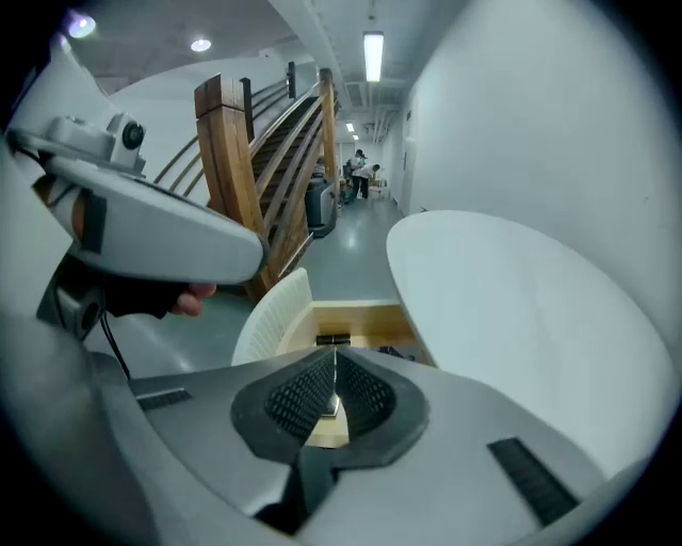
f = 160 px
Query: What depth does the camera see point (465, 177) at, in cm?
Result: About 82.3 cm.
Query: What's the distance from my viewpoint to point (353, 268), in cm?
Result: 150.3 cm.
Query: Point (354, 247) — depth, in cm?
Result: Around 181.1 cm.
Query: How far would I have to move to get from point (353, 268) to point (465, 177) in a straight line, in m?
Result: Straight line: 1.150 m.
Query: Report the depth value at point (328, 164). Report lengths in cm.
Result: Looks like 208.2 cm.
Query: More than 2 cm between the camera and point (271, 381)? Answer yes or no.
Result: Yes
